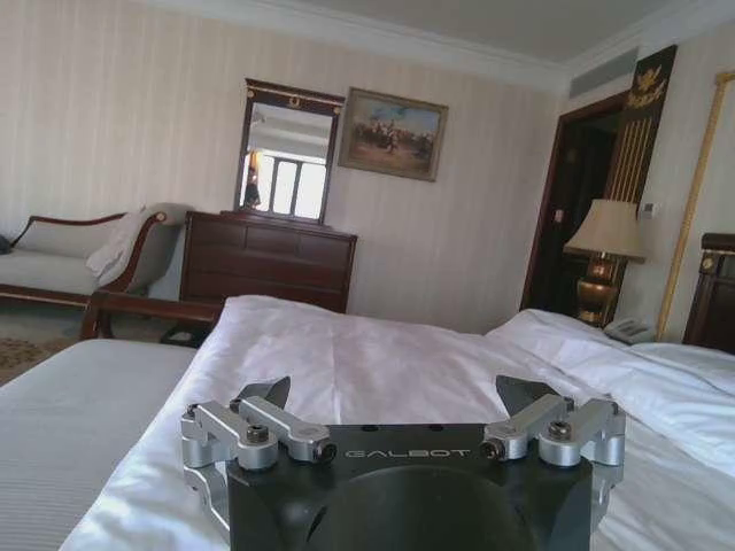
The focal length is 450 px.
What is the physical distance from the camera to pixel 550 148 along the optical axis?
380.2 cm

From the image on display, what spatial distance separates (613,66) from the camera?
3.12 meters

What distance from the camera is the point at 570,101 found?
3.61 m

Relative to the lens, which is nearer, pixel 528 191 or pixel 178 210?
pixel 178 210

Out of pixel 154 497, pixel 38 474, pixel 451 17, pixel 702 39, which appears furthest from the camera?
pixel 451 17

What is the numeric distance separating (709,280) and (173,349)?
7.626 ft

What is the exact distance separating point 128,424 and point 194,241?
2199mm

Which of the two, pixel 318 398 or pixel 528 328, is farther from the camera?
pixel 528 328

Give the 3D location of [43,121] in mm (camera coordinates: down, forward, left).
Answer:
(-1145, 3217, 2337)

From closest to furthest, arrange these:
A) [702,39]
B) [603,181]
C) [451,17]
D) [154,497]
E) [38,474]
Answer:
[154,497] < [38,474] < [702,39] < [451,17] < [603,181]

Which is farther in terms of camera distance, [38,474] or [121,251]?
[121,251]

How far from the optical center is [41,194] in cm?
328.3

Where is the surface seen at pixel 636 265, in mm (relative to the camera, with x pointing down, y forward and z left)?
(-92, 2661, -1569)

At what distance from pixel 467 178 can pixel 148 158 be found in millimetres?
2481

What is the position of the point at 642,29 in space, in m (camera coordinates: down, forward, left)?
(-1.590, 2.844, -1.715)

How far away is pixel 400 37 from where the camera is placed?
3.49 metres

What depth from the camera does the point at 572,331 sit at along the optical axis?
61.56 inches

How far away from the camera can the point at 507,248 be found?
3.88 metres

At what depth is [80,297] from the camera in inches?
109.36

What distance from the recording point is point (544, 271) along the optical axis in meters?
3.78

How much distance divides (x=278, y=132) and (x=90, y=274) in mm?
1631

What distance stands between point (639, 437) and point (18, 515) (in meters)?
1.19

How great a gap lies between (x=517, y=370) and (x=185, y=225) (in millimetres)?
2572
